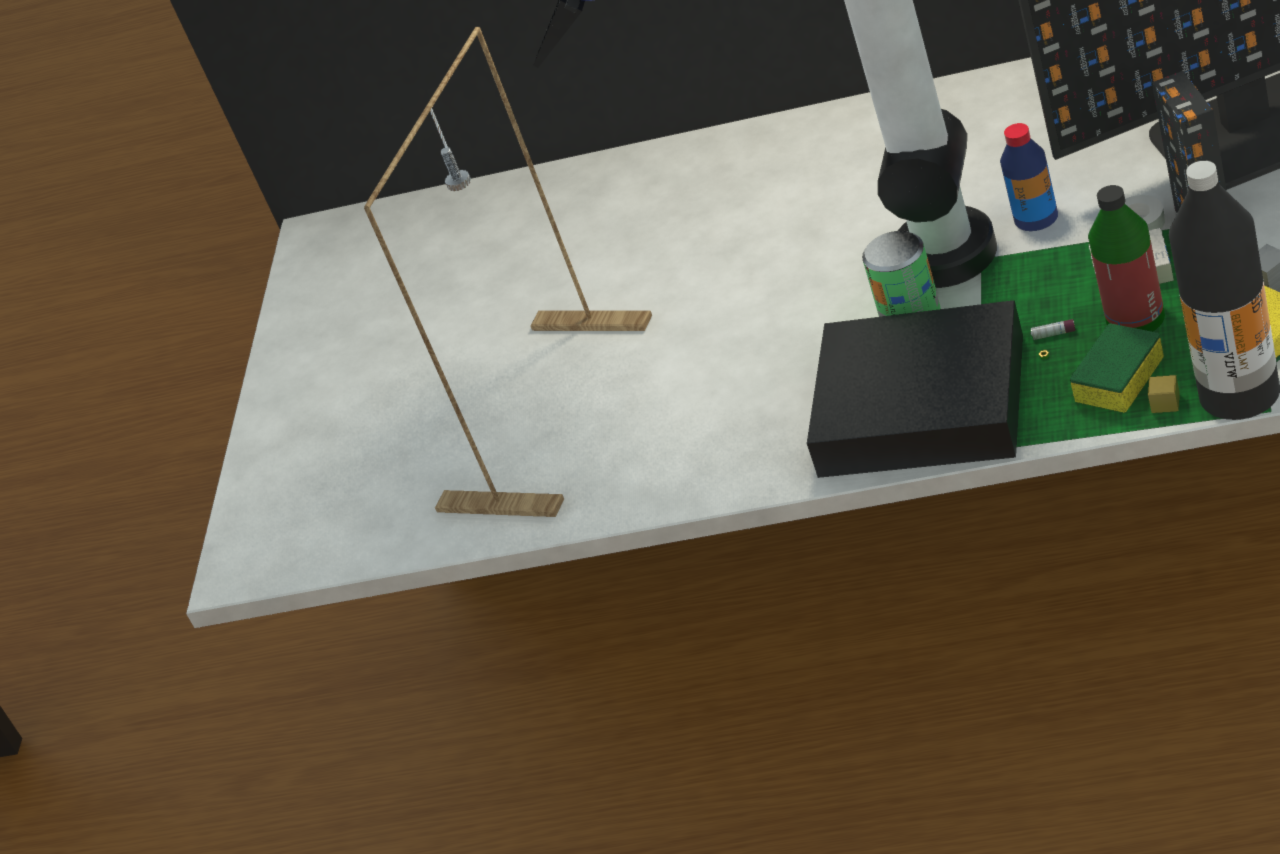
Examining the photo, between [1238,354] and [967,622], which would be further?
[967,622]

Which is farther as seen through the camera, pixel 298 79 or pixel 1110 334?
pixel 298 79

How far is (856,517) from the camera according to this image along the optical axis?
3.832m

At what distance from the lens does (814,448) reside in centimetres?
278.0

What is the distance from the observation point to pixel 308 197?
3.510 m

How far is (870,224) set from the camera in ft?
10.286

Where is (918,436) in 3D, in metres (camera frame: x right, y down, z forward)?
(0.310, 0.011, 2.743)

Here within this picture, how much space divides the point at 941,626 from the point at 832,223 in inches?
29.16

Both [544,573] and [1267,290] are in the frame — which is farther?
[544,573]

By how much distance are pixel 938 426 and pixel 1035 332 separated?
21.8 cm

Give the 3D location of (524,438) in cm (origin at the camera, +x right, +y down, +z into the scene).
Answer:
(-14.1, 1.4, 301.6)

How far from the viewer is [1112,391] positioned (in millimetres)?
2732

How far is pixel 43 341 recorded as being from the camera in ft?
15.935

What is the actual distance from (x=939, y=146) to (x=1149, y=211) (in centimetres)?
28.3

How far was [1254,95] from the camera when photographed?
118.99 inches

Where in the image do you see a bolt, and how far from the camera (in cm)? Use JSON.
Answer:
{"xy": [456, 175], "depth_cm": 281.3}

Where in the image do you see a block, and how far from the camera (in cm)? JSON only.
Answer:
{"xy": [1163, 394], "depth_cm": 271.1}

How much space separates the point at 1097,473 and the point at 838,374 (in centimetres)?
102.7

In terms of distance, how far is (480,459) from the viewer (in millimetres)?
2880
